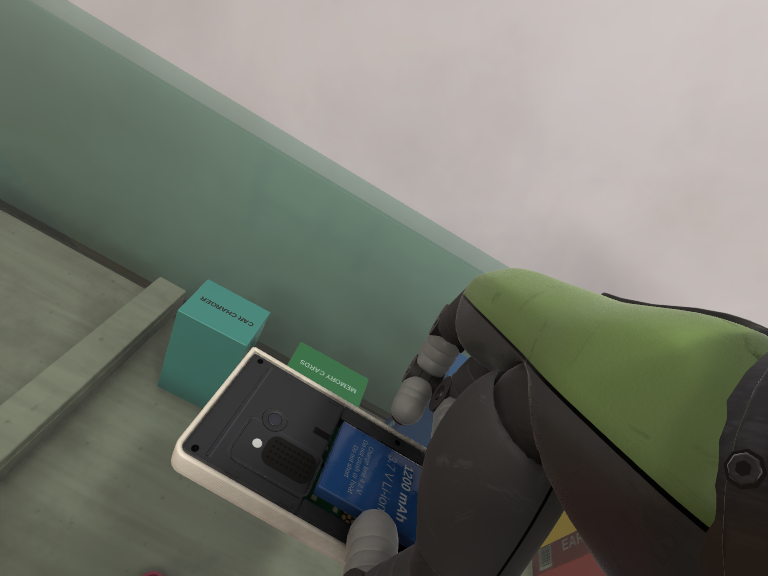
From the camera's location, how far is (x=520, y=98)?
1.102 ft

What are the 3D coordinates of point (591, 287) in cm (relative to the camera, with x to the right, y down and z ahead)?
(19.8, 0.0, 41.0)

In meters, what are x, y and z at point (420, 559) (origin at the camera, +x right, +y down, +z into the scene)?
(0.008, 0.063, 0.100)

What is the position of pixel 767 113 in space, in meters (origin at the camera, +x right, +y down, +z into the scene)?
(0.272, -0.124, 0.305)

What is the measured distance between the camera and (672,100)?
0.314m

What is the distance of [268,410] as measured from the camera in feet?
0.527

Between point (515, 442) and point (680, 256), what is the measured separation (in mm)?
377

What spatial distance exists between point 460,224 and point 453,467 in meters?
0.337

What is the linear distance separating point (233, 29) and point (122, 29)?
108 millimetres

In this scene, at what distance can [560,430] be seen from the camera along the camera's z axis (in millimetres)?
68

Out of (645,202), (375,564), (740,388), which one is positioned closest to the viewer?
(740,388)

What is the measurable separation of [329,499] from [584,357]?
0.109 m

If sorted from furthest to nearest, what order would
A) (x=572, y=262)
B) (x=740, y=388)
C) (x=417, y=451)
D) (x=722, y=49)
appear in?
(x=572, y=262) → (x=722, y=49) → (x=417, y=451) → (x=740, y=388)

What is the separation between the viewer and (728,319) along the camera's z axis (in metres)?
0.069

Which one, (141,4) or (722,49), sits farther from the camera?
(141,4)

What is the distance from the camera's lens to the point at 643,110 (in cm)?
32.1

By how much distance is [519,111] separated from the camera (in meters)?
0.341

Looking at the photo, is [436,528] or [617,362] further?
[436,528]

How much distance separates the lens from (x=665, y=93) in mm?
312

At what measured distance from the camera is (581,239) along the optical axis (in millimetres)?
386

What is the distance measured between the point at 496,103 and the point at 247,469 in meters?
0.317

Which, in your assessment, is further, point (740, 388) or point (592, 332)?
point (592, 332)

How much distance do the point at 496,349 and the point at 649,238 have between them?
13.47 inches
